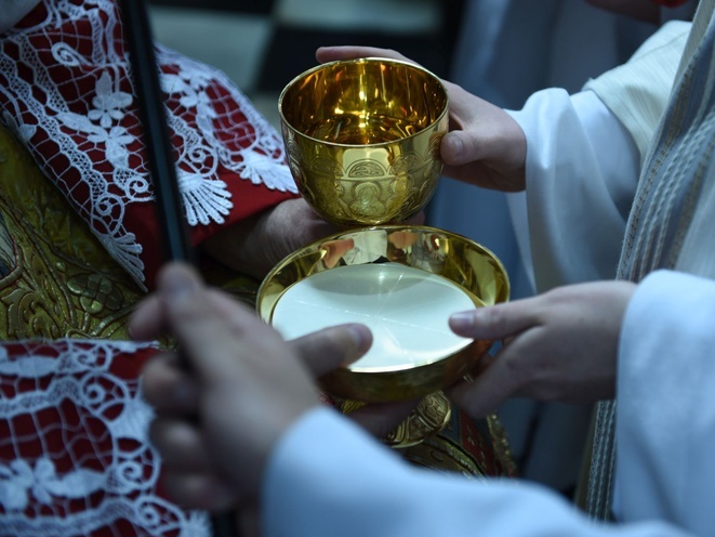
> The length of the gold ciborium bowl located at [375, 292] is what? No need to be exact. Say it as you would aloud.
Sixteen centimetres
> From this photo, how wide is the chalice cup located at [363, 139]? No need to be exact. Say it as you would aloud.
Eleven centimetres
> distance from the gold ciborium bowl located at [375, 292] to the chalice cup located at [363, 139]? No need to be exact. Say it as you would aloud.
Sixteen centimetres
